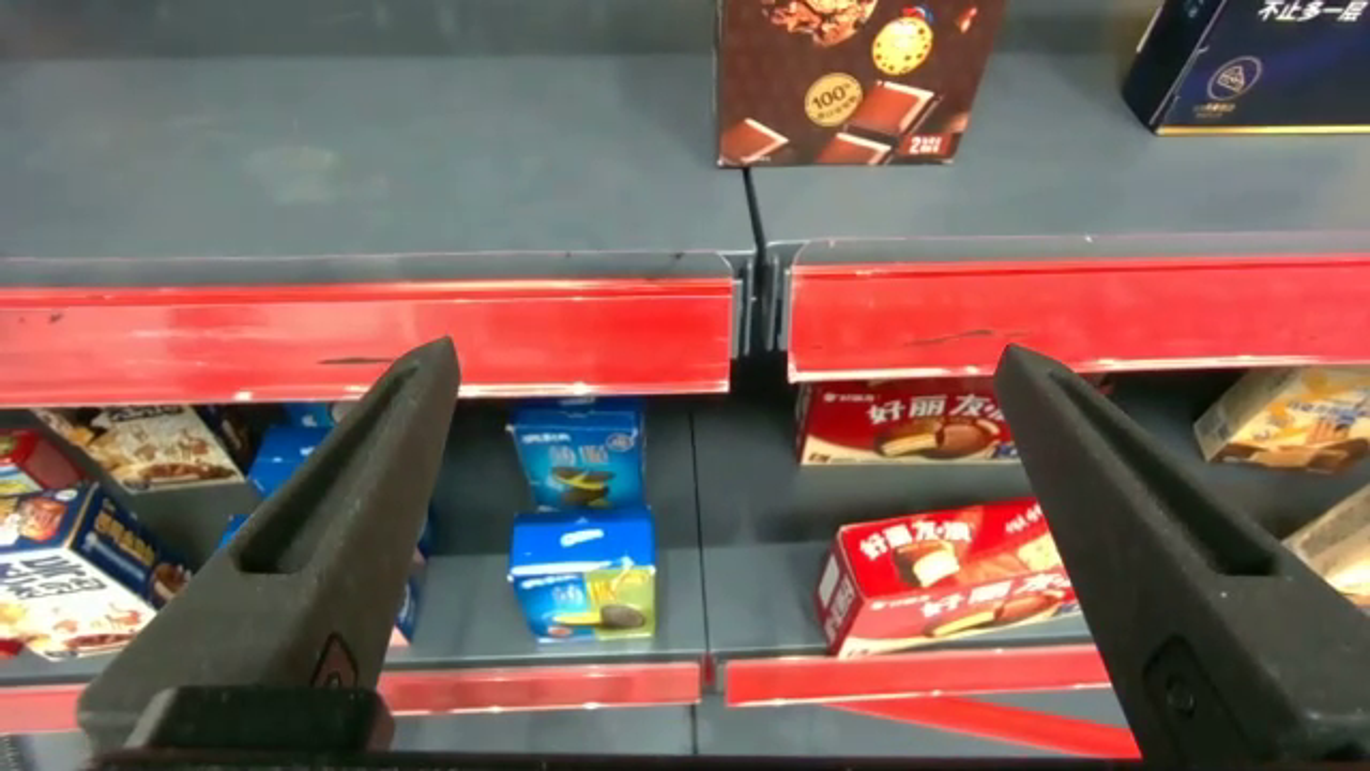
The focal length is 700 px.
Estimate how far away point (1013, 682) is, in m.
0.557
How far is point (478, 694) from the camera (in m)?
0.547
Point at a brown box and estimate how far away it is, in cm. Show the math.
Pixel: (844, 78)
Edges: (718, 83), (977, 83)
Size in pixels = 977 - 718 = 259 px
Physical size ≈ 9.0 cm
Distance = focal length · physical size / size in pixels = 700 · 9.0 / 259 = 24.3 cm
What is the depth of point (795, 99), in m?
0.242
